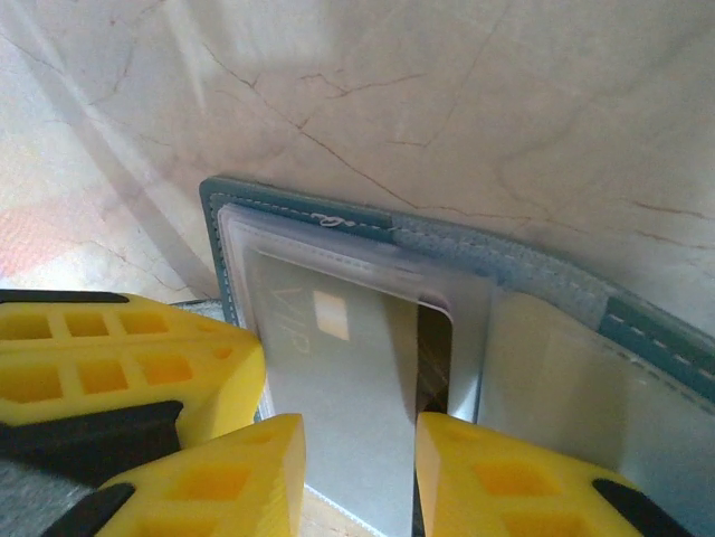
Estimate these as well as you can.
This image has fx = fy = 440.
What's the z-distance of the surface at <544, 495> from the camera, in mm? 63 mm.
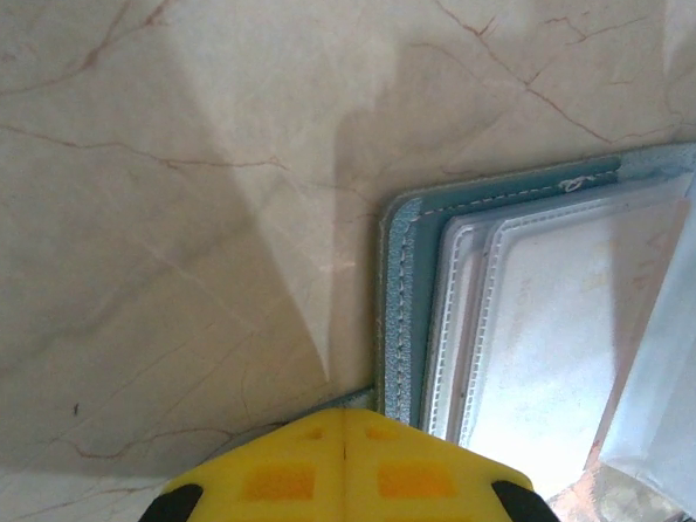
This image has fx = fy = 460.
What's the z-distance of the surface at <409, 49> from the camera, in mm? 68 mm.
